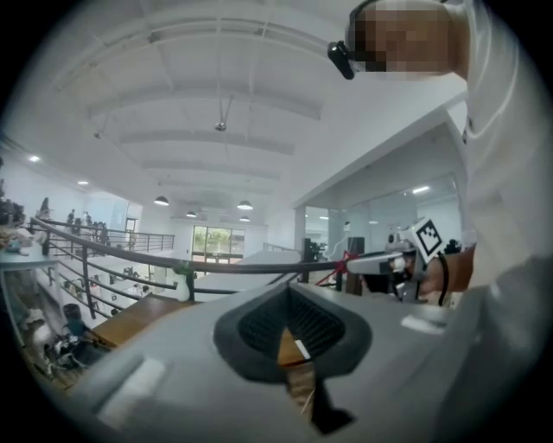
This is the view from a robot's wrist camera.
* **distance camera to pixel 181,137:** 2.70 meters
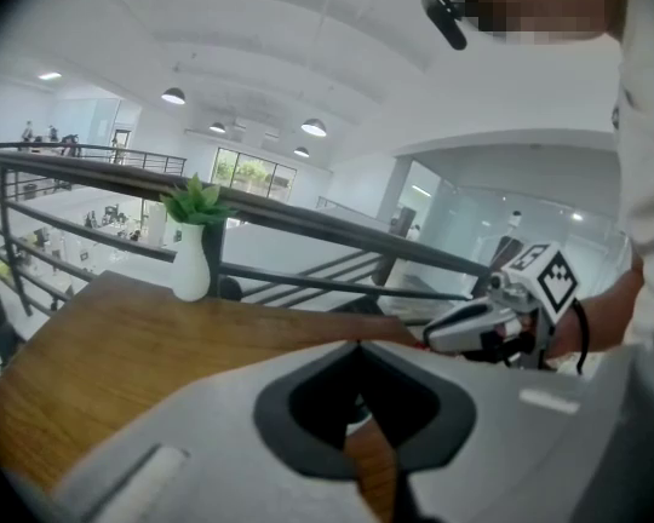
* **distance camera to pixel 397,199:** 3.27 meters
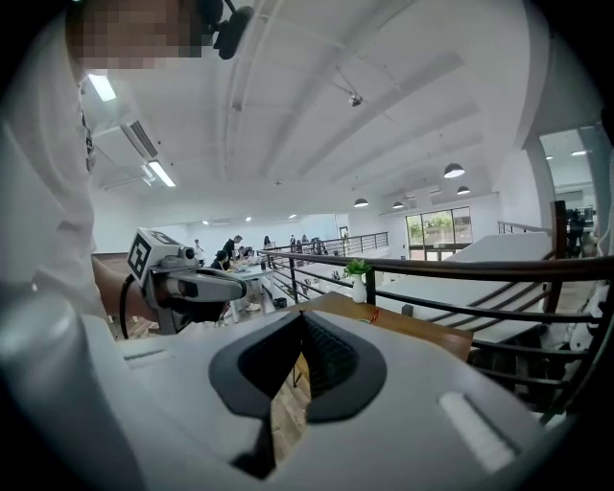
* **distance camera to pixel 338,159:** 4.38 meters
